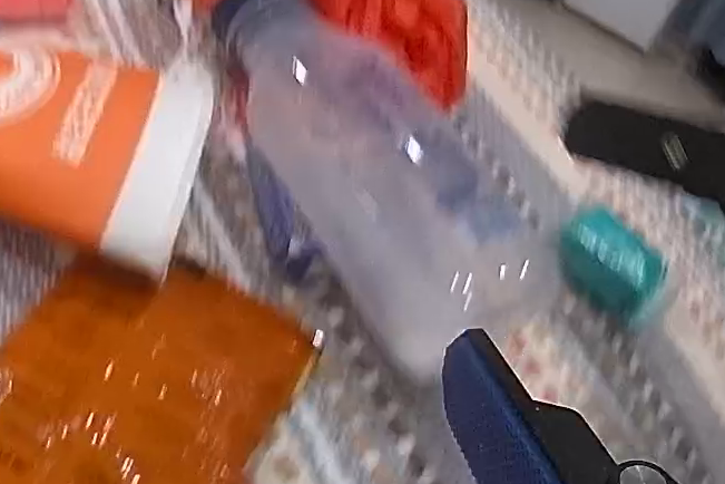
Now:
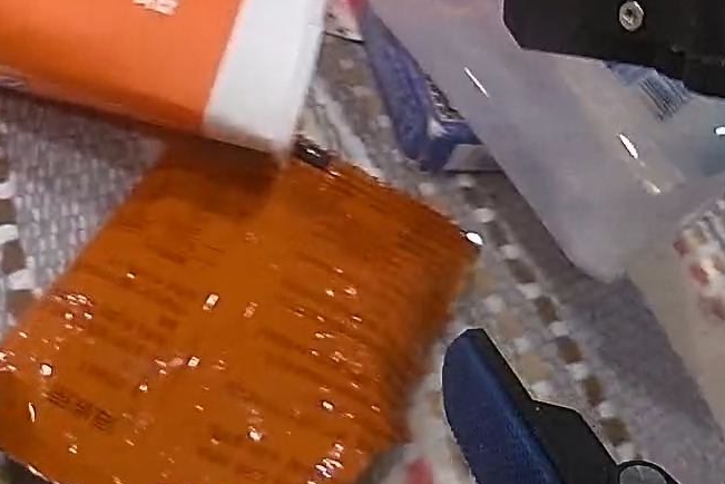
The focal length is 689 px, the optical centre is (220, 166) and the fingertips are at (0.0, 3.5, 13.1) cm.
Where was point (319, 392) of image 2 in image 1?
[182, 452]
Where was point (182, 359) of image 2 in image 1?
[78, 423]
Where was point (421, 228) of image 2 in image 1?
[274, 329]
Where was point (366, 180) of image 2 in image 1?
[231, 289]
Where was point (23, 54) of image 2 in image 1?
out of view
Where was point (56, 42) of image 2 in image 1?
out of view
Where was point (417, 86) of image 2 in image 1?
[285, 209]
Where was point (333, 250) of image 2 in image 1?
[201, 344]
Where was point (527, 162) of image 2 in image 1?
[365, 279]
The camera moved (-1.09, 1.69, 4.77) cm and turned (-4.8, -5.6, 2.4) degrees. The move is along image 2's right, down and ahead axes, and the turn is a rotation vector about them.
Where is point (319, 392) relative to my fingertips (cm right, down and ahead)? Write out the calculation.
Same point in image 1: (182, 452)
Lens distortion: too large to triangulate
Depth by eye ≈ 13.0 cm
Right of the camera ≈ 1.9 cm
Down from the camera ≈ 4.5 cm
Offset = (right, down, depth) − fingertips = (1.9, 4.5, 13.0) − (0.0, 3.5, 13.1) = (1.9, 1.0, -0.1) cm
Would the fingertips close on that exact spot? yes
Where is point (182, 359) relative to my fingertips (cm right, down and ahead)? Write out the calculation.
Same point in image 1: (78, 423)
Lens distortion: too large to triangulate
Depth by eye ≈ 13.2 cm
Right of the camera = (x − centre x) × depth / focal length = (182 − 220) × 13.2 / 689 = -0.7 cm
Down from the camera = (y − centre y) × depth / focal length = (359 − 166) × 13.2 / 689 = 3.7 cm
Offset = (right, down, depth) − fingertips = (-0.7, 3.7, 13.2) − (0.0, 3.5, 13.1) = (-0.7, 0.2, 0.1) cm
Would the fingertips close on that exact spot? yes
